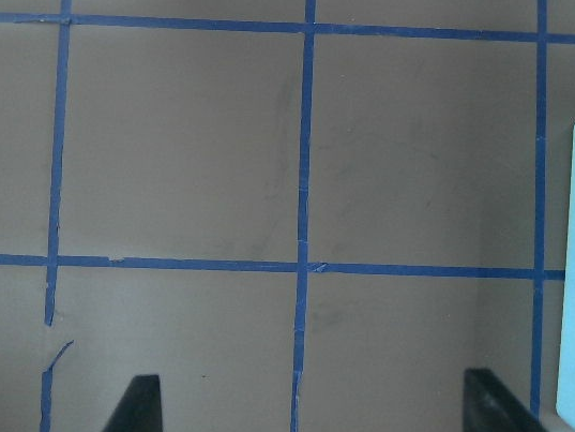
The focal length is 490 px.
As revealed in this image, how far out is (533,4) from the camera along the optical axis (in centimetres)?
50.1

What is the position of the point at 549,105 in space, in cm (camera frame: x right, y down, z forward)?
(26.6, -11.2, 50.3)

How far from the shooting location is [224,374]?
491mm

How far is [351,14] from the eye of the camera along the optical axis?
0.492 metres

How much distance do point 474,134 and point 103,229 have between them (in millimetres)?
382

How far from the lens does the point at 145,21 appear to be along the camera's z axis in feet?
1.583

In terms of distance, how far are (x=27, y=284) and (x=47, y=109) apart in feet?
0.566

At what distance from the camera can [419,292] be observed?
50.0 cm

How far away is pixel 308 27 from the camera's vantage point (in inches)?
19.31

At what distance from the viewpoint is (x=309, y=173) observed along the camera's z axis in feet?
1.616

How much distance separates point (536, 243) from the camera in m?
0.505

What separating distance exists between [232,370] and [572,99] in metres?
0.437

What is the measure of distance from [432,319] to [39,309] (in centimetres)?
38.8

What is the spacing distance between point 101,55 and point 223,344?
1.018 ft

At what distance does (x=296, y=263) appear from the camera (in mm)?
493

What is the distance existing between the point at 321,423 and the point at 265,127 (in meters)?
0.299

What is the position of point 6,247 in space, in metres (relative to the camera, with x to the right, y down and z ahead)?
(-0.275, 0.030, 0.479)

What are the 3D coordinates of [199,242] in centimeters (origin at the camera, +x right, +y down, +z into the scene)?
(-8.7, 2.6, 48.8)
